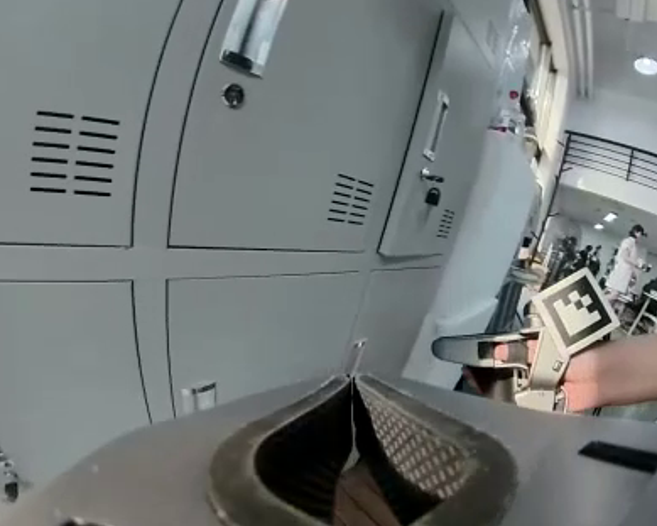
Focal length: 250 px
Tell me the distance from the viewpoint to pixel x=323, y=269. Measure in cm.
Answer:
34.1
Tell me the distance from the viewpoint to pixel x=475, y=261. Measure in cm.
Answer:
60.6
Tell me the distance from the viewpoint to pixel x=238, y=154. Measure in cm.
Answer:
21.8
